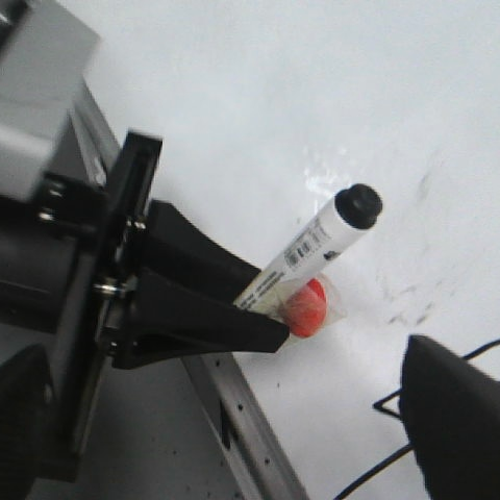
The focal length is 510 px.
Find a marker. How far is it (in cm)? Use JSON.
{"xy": [351, 213], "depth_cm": 15.9}
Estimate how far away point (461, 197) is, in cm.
24.5
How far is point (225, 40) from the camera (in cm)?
36.8
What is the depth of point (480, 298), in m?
0.232
